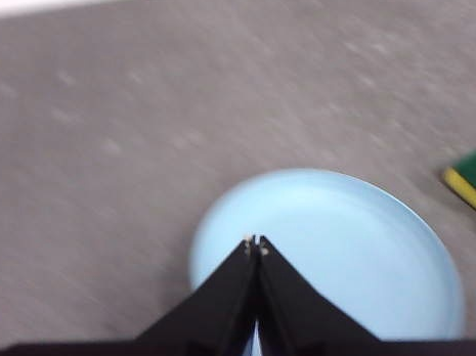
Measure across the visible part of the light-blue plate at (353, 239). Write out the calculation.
True size ≈ 20.6 cm
Opposite edges: (207, 214), (460, 282)
Size in the image = √((460 − 207)² + (282 − 214)²) = 262 px
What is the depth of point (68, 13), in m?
0.692
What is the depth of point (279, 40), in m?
0.665
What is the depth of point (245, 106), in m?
0.548
